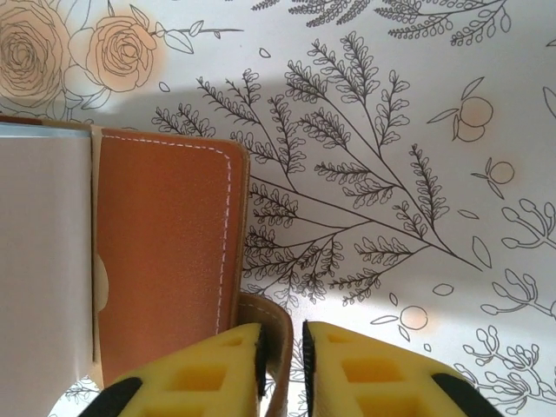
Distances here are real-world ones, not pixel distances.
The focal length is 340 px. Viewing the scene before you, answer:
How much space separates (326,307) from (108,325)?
0.07 metres

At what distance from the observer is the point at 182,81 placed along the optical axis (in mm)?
118

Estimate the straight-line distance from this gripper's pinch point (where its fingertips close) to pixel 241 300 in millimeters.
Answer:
18

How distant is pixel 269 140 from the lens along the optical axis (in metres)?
0.12

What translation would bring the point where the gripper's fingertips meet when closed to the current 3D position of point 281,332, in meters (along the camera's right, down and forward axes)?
(-0.001, -0.001, 0.000)

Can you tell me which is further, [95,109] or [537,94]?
[95,109]

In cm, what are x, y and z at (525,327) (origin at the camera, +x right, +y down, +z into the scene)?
(8.0, 3.9, 10.9)

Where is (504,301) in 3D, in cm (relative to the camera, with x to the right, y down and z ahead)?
(7.3, 3.0, 10.9)

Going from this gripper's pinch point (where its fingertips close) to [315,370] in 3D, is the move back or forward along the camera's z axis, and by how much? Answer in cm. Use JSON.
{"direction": "back", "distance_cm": 2.0}

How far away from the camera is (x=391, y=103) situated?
10.6 centimetres

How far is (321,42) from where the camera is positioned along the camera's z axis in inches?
4.23

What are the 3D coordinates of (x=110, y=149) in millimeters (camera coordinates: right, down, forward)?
(-52, -18, 103)

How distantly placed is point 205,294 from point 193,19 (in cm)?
9.0

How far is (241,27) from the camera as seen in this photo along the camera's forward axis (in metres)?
0.11

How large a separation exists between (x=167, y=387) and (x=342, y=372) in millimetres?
33

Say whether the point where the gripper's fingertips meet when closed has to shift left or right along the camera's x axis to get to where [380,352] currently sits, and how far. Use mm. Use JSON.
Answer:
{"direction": "right", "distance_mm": 20}

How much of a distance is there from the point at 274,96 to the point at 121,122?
0.06m

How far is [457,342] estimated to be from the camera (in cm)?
11.4

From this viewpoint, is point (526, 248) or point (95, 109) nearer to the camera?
point (526, 248)

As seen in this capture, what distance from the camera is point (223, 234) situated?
0.296 ft

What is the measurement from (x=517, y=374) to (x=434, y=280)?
1.66 inches

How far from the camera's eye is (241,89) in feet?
0.38

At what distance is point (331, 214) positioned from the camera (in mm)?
115

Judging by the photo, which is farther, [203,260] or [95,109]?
[95,109]

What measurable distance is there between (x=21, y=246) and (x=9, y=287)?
0.036ft
